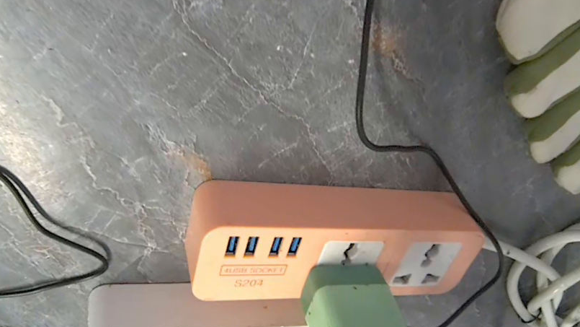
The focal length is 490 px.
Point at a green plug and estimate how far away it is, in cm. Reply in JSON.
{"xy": [346, 299], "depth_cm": 23.3}
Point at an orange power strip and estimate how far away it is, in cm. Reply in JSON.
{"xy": [264, 229], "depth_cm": 22.4}
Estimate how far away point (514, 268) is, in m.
0.34
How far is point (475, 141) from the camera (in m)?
0.26
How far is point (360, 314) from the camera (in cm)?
22.8
